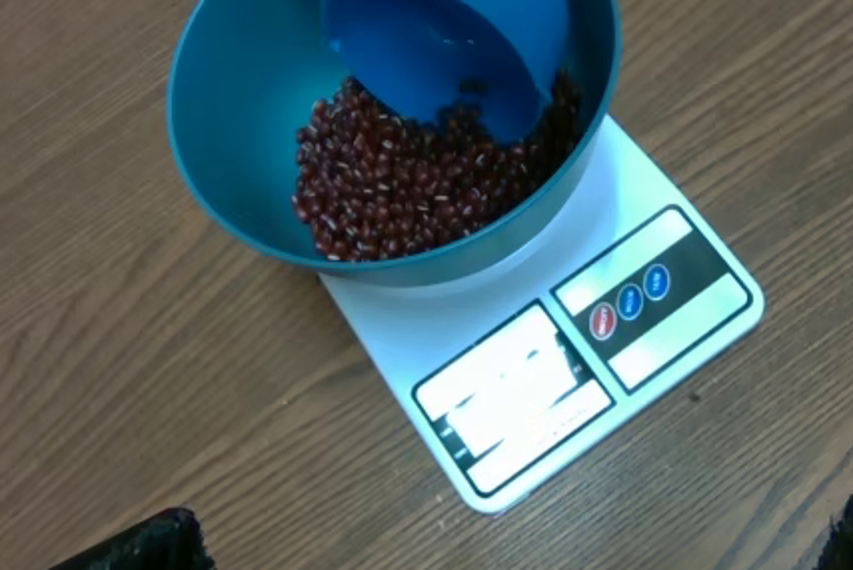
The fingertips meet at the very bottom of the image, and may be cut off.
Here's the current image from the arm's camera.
(1) How far does the hand need to go straight ahead to be even with the white scale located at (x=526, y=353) in meters?
Solution: Roughly 0.17 meters ahead of the tips.
(2) Looking at the gripper, is the blue bowl located at (x=254, y=63) off to its left or its right?
Solution: Should be left.
(3) how far away is the blue bowl located at (x=254, y=63) from the camera in this shot
Answer in meters.
Solution: Its depth is about 0.27 meters.
